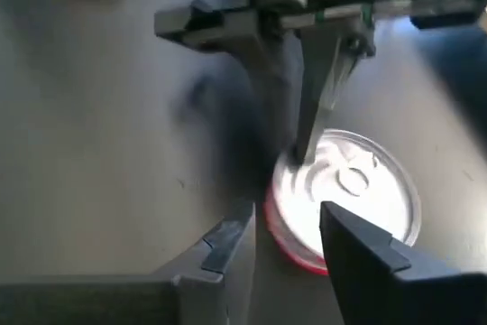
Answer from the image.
The off-center distance of the silver-lidded tin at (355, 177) from the gripper centerline is 0.045 meters right.
The approach-axis offset between the TCP and the silver-lidded tin is 0.072 meters.
